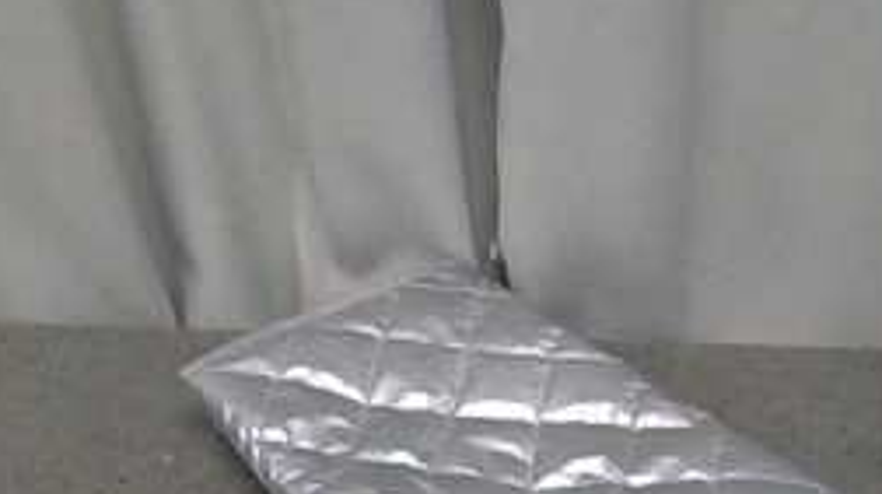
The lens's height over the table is 36 centimetres.
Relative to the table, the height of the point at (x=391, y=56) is 14 centimetres.
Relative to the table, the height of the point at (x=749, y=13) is 17 centimetres.
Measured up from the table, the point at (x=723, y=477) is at 4 centimetres.
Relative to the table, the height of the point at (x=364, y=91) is 13 centimetres.
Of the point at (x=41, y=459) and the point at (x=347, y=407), the point at (x=41, y=459) is lower.
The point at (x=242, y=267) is 3 centimetres above the table.
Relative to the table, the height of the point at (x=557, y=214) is 7 centimetres.
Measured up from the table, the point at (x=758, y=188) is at 8 centimetres.
